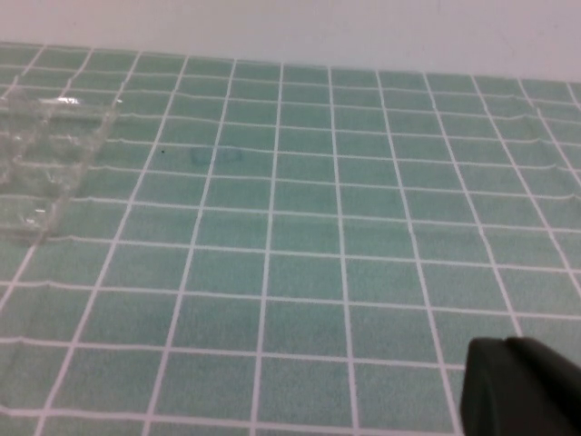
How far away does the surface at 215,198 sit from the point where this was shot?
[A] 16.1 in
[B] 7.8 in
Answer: [A]
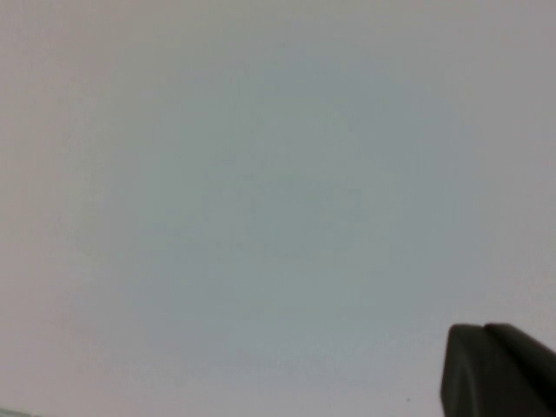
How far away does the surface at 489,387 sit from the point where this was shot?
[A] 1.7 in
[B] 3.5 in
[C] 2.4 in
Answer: [B]
